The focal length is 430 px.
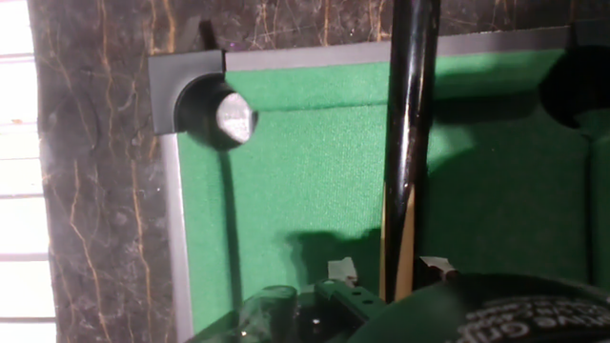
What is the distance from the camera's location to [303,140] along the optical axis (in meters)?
0.222

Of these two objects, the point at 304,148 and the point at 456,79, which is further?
the point at 304,148

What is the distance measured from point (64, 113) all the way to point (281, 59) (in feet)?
0.578

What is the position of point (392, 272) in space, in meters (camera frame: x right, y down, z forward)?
(0.035, 0.043, 0.188)

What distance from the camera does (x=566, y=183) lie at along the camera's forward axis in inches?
8.28

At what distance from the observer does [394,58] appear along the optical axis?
0.185 meters

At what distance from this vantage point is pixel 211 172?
0.705ft

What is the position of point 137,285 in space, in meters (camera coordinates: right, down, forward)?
(-0.118, 0.075, 0.295)

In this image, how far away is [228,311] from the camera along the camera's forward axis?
0.718ft

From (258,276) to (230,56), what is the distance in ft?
0.372

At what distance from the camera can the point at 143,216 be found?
29.1 centimetres

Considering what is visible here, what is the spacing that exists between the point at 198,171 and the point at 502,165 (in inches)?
5.89

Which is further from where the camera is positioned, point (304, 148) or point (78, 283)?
point (78, 283)

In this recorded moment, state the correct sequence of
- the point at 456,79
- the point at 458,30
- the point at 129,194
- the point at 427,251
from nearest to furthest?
the point at 456,79 → the point at 427,251 → the point at 458,30 → the point at 129,194

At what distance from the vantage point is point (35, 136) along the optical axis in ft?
0.970

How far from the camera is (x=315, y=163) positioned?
0.222m

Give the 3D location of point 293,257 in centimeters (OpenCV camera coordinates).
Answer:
(-1.0, 4.4, 22.6)

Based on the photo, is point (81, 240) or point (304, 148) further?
point (81, 240)

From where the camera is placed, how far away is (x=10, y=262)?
304mm

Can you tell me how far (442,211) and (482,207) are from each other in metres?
0.019

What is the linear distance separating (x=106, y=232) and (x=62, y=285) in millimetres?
51

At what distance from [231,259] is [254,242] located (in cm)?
1.5

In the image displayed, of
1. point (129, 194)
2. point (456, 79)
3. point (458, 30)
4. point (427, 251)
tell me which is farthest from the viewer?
point (129, 194)
